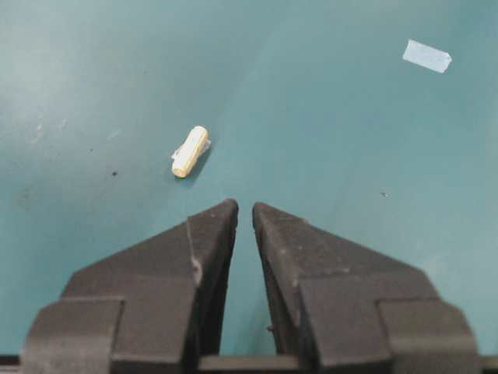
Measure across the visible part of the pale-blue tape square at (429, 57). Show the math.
Physical size ≈ 2.6 cm
Edges: (405, 49), (450, 65)
Apparent size = √((450 - 405)² + (65 - 49)²) = 48 px
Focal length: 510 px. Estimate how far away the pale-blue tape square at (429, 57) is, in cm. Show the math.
Distance from the camera = focal length · physical size / apparent size = 510 · 2.6 / 48 = 27.6 cm
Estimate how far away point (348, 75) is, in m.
0.260
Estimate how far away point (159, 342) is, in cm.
8.0
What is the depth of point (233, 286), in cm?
19.2
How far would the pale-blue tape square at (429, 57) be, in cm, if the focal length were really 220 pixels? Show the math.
Distance from the camera = focal length · physical size / apparent size = 220 · 2.6 / 48 = 11.9 cm
